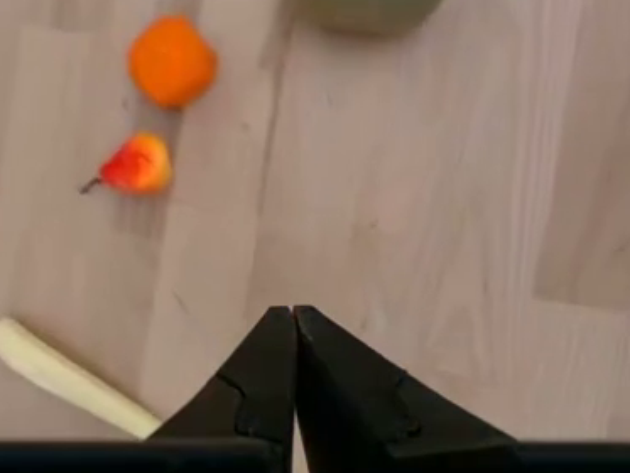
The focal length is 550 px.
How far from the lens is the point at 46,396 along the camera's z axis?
26.5 cm

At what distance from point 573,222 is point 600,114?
5.5 cm

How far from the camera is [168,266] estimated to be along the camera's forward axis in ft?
0.89

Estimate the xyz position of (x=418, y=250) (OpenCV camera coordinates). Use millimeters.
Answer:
(50, 7, 281)

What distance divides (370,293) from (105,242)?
137mm

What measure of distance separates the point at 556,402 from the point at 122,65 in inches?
10.88

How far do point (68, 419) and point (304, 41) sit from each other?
22.9 cm

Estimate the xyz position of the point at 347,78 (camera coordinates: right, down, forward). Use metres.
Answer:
(0.015, -0.079, 0.278)

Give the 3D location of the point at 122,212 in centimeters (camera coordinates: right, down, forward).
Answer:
(-9.9, -1.3, 26.8)

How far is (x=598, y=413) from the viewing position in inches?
11.34

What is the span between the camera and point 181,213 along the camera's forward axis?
0.889 ft

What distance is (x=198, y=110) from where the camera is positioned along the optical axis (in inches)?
10.69

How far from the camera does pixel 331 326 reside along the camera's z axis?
95mm

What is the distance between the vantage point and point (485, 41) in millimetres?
283

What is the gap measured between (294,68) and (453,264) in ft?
0.41

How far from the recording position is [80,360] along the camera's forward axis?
26.6cm

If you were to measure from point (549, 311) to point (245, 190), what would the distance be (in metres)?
0.16

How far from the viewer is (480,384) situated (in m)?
0.28
